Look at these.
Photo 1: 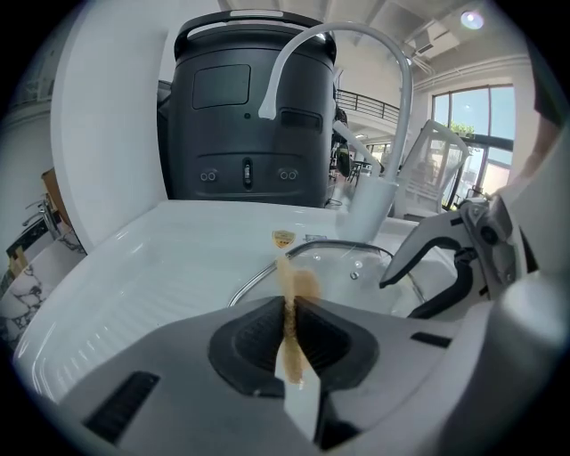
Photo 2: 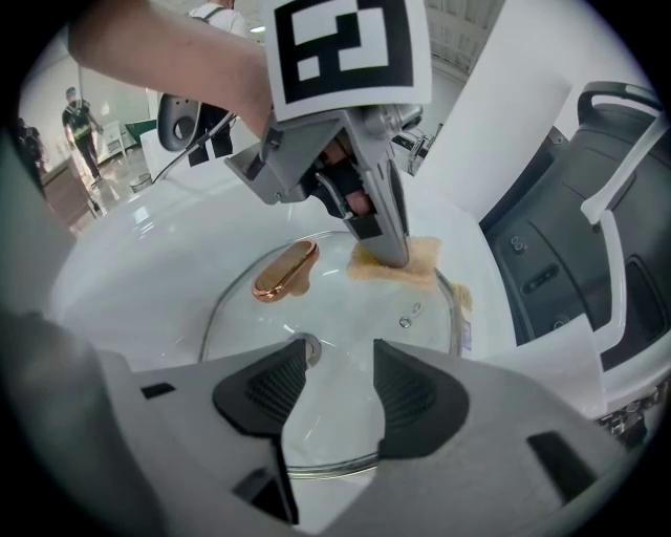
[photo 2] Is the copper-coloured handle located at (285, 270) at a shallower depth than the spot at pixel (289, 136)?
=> No.
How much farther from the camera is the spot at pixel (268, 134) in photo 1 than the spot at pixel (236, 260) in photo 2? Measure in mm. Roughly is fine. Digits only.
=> 70
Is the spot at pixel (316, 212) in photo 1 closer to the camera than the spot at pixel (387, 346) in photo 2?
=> No.
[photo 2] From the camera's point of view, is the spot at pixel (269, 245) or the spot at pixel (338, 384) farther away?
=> spot at pixel (269, 245)
